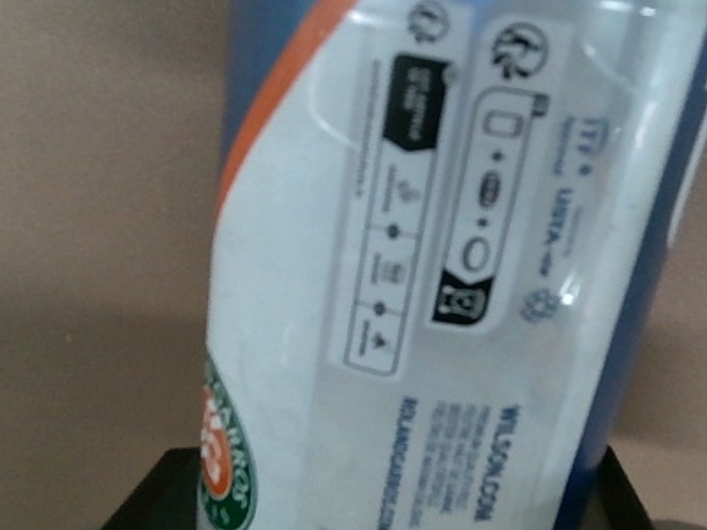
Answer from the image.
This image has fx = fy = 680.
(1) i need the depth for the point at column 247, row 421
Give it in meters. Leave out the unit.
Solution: 0.109
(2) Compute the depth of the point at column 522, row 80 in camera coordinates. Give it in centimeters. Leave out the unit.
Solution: 7.7
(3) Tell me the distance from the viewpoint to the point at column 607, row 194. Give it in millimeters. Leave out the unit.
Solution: 88
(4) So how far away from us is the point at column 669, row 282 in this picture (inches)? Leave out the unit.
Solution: 5.7
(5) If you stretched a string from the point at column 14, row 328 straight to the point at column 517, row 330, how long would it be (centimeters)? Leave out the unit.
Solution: 14.4
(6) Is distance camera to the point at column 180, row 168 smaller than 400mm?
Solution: yes
